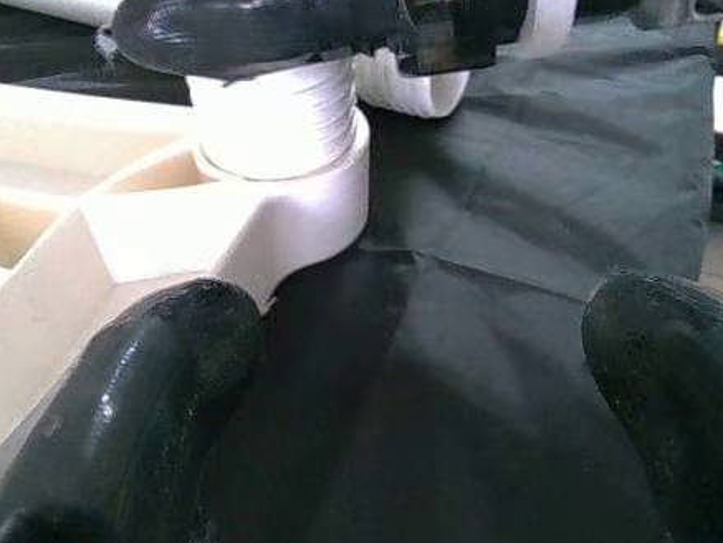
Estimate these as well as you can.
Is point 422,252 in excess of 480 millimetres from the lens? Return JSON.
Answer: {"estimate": false}
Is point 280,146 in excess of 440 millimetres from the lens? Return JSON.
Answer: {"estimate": false}
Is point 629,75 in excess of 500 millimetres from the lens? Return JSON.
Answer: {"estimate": false}
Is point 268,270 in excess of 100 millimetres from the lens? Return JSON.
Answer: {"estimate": true}
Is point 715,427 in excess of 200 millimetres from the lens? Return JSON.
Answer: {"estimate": false}
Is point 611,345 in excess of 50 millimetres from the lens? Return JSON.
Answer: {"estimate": true}
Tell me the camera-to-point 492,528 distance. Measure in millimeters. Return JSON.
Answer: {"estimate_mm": 150}
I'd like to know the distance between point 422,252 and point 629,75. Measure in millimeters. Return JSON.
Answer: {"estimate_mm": 153}
